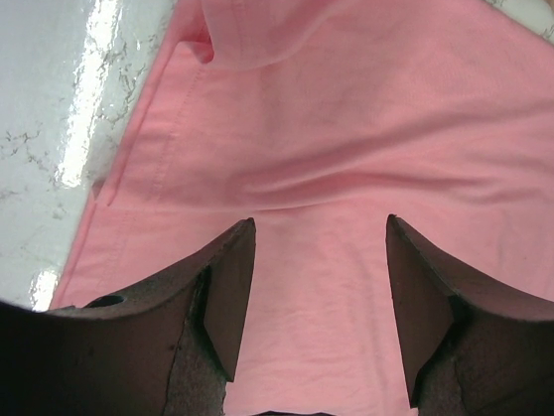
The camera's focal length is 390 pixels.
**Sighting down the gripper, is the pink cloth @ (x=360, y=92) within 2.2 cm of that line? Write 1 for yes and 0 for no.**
0

